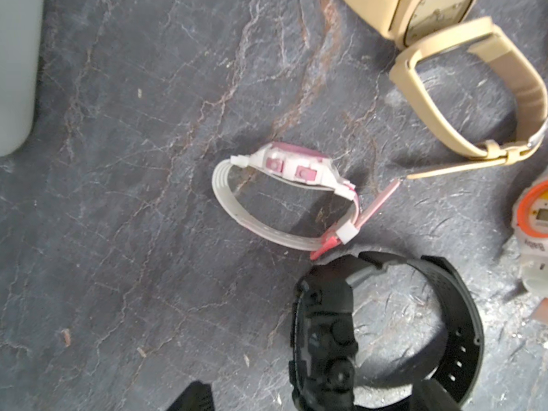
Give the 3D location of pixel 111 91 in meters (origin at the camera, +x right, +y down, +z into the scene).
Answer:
(-0.078, -0.051, 0.164)

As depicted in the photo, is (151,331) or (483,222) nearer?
(483,222)

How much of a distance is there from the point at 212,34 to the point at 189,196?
74mm

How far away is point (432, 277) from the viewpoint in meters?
0.134

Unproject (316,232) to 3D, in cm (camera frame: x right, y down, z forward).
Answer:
(2.1, 1.3, 15.1)

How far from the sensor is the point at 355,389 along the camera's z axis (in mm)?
147

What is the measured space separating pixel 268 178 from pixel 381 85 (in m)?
0.068

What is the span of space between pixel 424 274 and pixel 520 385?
73mm

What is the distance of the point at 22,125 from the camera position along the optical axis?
15.9 cm

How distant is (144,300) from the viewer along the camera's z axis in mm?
161

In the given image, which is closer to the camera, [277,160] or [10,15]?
[277,160]

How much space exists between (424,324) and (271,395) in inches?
3.30

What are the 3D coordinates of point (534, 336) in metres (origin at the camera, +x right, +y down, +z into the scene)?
(0.128, 0.060, 0.136)

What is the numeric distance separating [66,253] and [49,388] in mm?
66

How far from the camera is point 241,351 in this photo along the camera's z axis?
0.155 meters

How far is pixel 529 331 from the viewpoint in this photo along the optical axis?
0.136 meters

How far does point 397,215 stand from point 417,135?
0.037 metres

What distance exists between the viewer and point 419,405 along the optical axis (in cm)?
8.3

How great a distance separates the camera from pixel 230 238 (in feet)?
0.512

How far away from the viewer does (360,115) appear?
148mm
